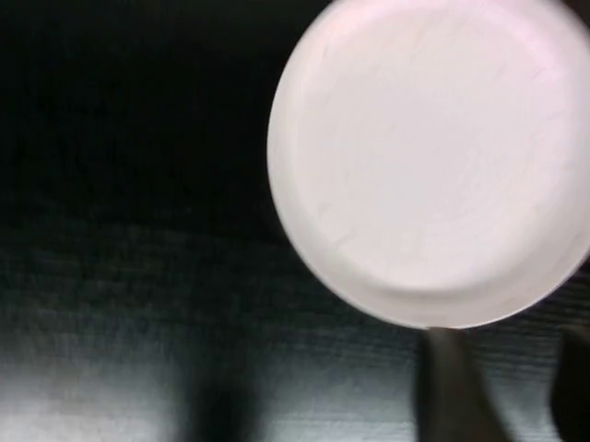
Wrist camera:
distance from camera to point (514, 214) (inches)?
12.2 inches

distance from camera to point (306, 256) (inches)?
11.6 inches

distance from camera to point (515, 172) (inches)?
12.2 inches

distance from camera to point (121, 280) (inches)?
11.3 inches

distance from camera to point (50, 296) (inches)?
11.1 inches

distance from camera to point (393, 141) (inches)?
11.8 inches

